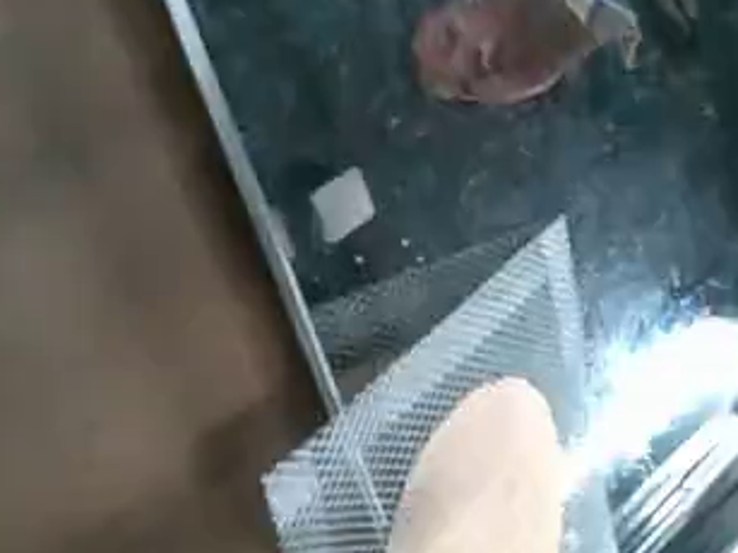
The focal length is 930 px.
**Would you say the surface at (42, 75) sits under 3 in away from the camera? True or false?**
False.

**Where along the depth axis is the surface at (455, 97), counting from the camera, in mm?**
220 mm.

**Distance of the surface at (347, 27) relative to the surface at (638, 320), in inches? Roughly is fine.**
5 in.

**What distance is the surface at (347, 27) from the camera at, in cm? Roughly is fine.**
20 cm.

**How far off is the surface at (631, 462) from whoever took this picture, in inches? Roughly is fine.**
12 in.

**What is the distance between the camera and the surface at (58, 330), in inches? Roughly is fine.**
7 in.

